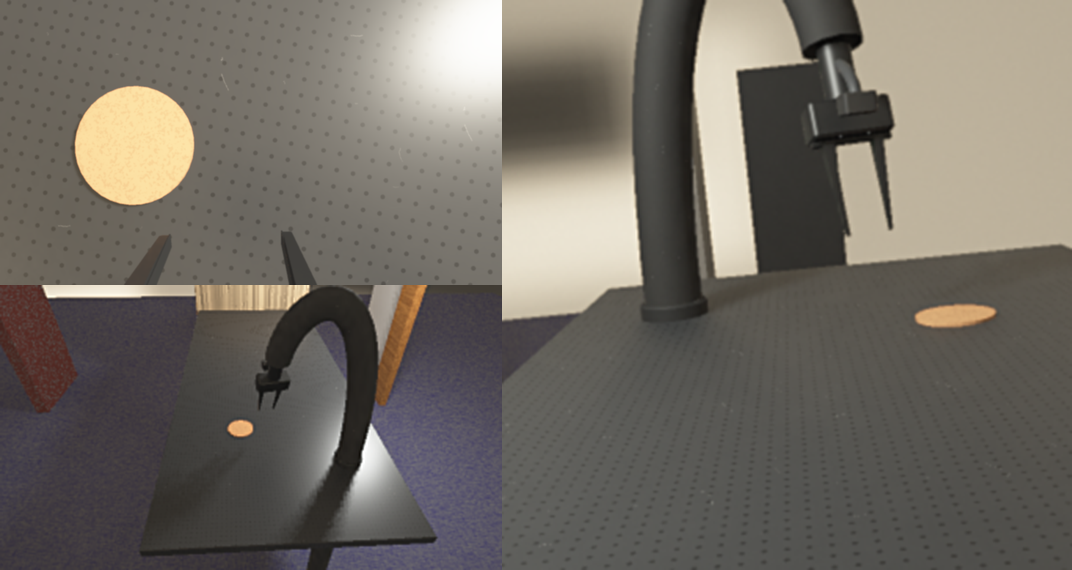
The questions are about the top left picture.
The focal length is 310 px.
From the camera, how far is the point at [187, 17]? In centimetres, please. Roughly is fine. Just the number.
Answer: 24
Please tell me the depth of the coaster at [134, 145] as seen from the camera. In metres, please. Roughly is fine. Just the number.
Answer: 0.23
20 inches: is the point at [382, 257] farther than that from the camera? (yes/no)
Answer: no
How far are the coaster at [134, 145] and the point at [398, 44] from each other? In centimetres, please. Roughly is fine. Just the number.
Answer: 22
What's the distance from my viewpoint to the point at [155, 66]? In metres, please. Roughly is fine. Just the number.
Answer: 0.24
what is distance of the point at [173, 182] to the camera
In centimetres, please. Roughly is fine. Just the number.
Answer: 23
